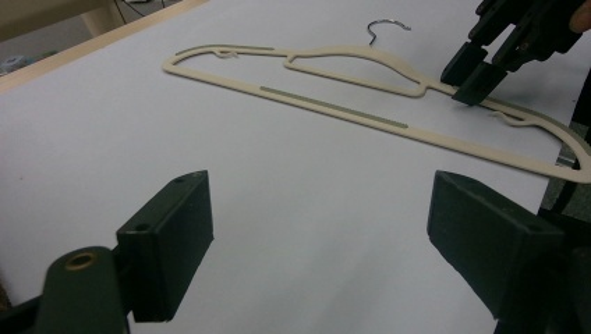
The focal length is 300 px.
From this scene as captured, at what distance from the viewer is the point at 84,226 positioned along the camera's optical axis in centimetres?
21.5

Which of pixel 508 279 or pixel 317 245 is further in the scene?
pixel 317 245

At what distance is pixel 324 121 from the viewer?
279 mm

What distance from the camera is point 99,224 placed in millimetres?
216

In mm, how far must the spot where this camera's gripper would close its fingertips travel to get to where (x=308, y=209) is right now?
106

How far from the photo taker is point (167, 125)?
11.21 inches

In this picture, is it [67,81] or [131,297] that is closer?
[131,297]

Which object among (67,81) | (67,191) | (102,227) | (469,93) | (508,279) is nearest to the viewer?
(508,279)

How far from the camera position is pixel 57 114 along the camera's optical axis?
0.30 meters

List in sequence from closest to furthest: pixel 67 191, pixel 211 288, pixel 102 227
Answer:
1. pixel 211 288
2. pixel 102 227
3. pixel 67 191

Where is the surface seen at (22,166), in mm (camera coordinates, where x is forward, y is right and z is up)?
(258, -234, 1)

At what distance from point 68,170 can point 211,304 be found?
178mm

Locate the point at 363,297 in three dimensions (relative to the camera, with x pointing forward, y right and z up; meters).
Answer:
(0.175, 0.039, -0.076)

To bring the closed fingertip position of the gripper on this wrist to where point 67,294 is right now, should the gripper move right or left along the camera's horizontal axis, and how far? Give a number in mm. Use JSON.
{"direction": "left", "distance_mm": 50}

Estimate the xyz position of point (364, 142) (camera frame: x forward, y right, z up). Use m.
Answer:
(0.259, 0.059, 0.021)

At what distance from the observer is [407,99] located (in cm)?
29.4

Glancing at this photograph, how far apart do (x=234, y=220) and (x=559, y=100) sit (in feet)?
1.04

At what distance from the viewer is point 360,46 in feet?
1.19

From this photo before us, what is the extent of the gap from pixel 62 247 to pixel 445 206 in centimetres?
23.8

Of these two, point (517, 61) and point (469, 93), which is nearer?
point (517, 61)

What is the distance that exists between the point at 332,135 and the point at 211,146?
106 millimetres

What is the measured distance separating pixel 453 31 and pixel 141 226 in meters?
0.44

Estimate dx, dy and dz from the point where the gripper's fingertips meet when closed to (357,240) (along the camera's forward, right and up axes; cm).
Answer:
(8.6, 3.1, -4.1)

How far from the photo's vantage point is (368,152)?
250 mm

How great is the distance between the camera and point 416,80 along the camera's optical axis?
1.027 ft

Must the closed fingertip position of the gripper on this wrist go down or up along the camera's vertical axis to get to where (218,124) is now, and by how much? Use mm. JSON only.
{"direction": "up", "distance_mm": 47}

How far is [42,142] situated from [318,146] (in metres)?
0.26
